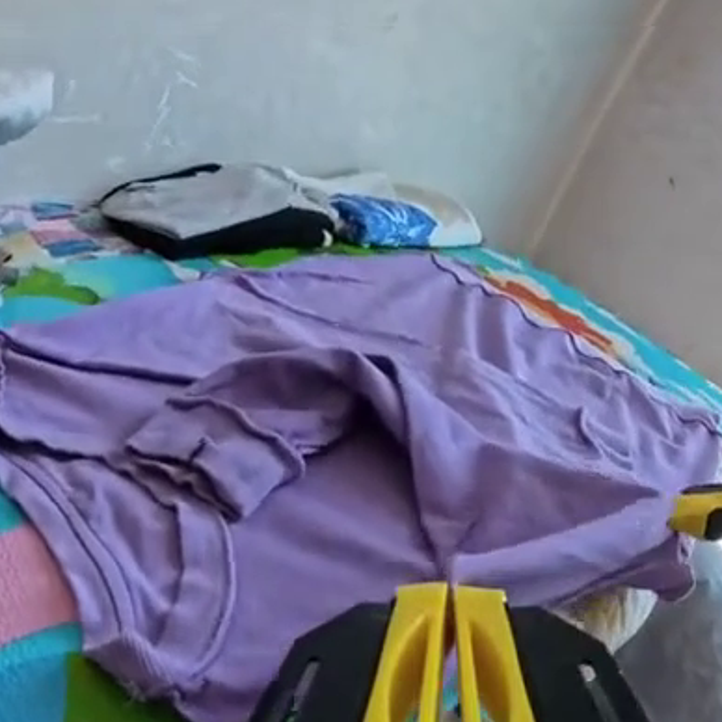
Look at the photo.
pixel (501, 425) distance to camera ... 0.471 m
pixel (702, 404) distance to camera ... 0.772 m
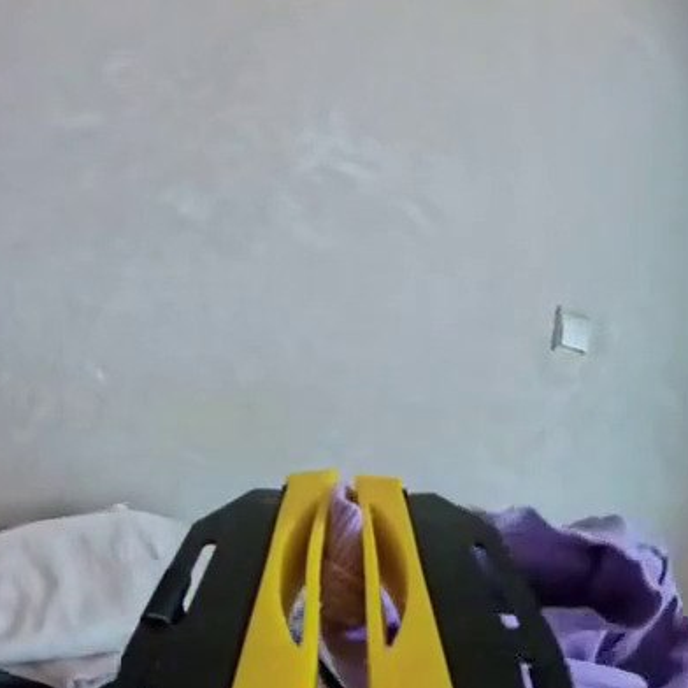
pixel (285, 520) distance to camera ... 0.098 m
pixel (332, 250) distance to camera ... 0.954 m
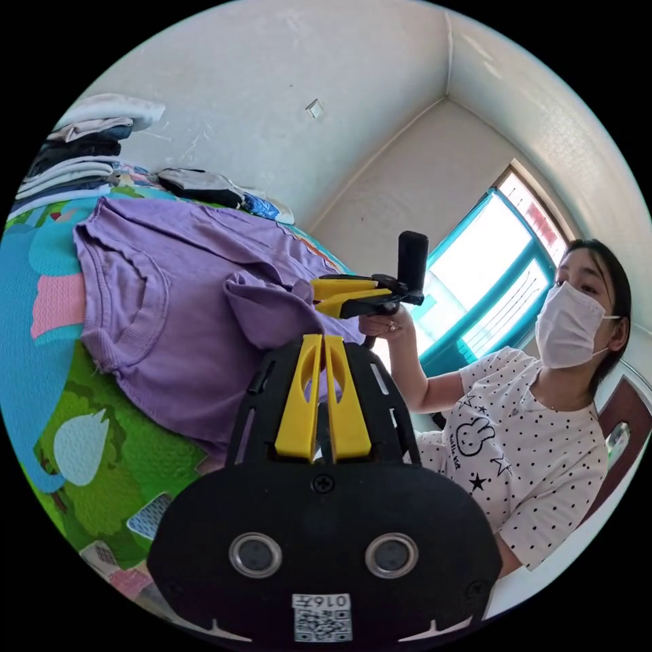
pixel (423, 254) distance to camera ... 0.239 m
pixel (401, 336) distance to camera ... 0.320 m
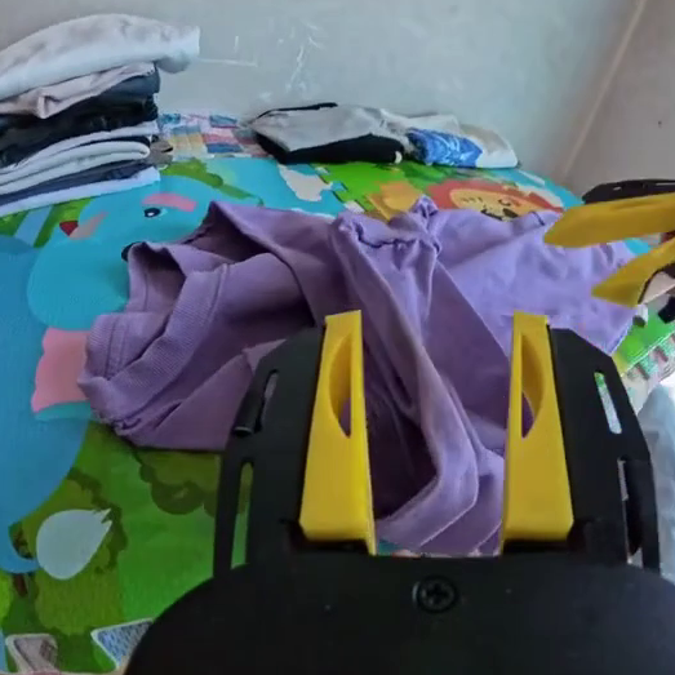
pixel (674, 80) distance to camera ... 0.874 m
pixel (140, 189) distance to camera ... 0.516 m
